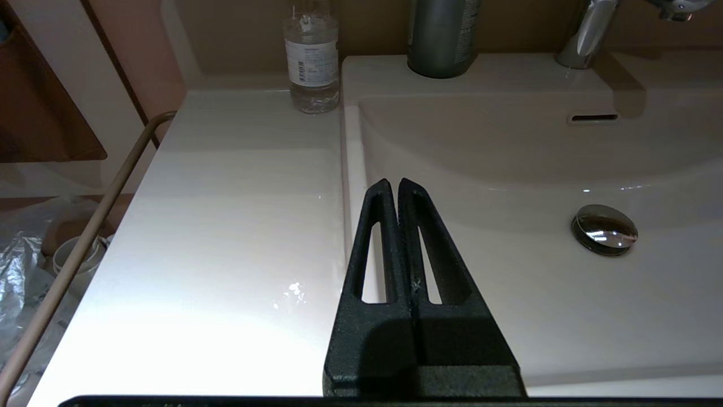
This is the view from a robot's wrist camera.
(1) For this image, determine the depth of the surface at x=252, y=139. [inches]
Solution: Roughly 18.0 inches
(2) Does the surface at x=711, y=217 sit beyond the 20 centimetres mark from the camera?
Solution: Yes
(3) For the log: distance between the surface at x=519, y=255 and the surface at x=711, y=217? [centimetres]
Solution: Roughly 23.8 centimetres
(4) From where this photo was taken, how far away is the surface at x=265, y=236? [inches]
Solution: Roughly 13.8 inches
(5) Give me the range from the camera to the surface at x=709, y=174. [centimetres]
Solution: Roughly 45.9 centimetres
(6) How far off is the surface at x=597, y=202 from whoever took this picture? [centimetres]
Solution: Roughly 45.7 centimetres
